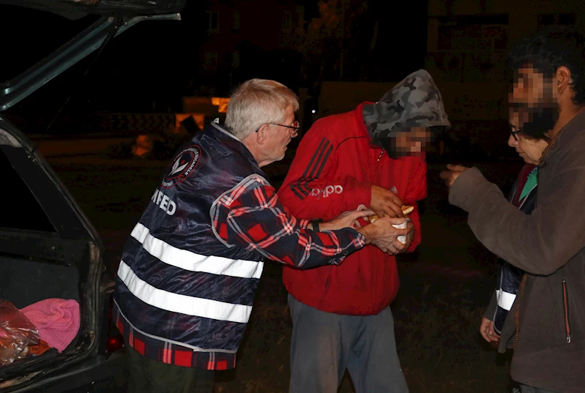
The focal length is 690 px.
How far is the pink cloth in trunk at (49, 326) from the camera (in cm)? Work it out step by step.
Endpoints: (20, 310), (80, 310)
Real size ≈ 32.7 cm
Apparent size = 80 − 20 = 60 px
Distance = focal length × real size ÷ apparent size = 690 × 32.7 ÷ 60 = 376.1 cm
